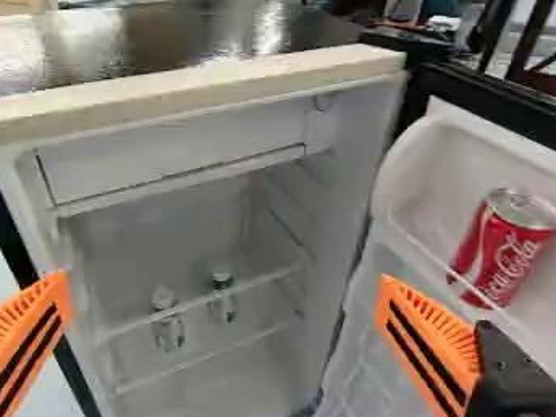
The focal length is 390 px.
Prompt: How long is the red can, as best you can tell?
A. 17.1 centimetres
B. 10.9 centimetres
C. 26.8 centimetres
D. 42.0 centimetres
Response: B

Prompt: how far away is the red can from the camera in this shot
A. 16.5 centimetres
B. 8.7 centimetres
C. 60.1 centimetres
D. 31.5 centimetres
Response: D

